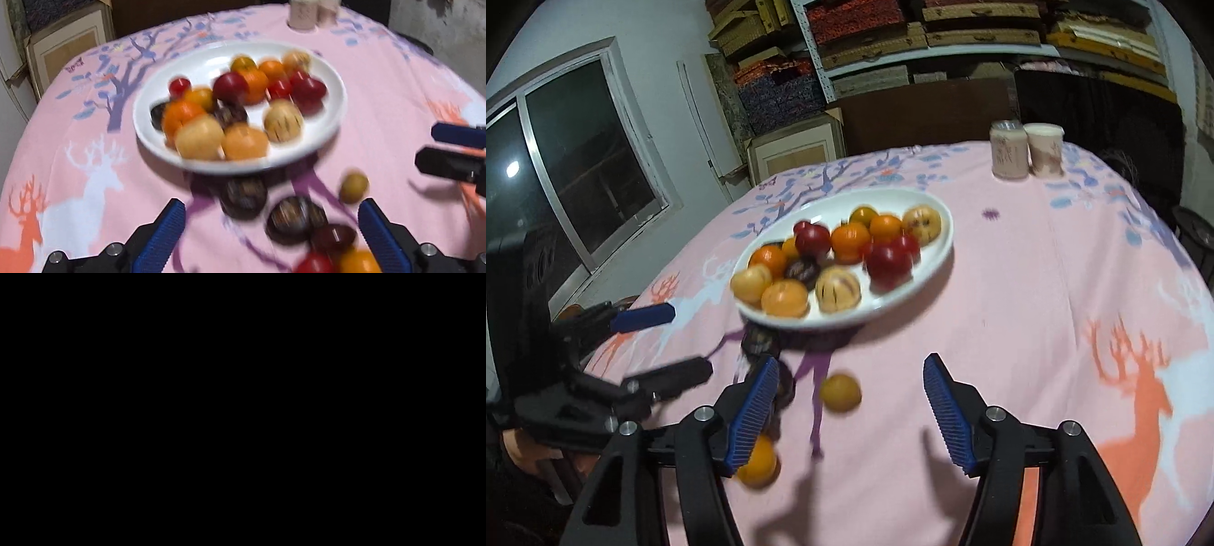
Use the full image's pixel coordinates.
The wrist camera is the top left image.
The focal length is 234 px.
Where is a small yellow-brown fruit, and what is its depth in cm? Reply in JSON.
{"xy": [354, 188], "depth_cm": 19.0}
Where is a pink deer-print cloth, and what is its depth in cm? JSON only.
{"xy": [389, 101], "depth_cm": 30.4}
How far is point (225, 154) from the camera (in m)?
0.199
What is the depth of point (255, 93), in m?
0.271
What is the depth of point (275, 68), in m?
0.294
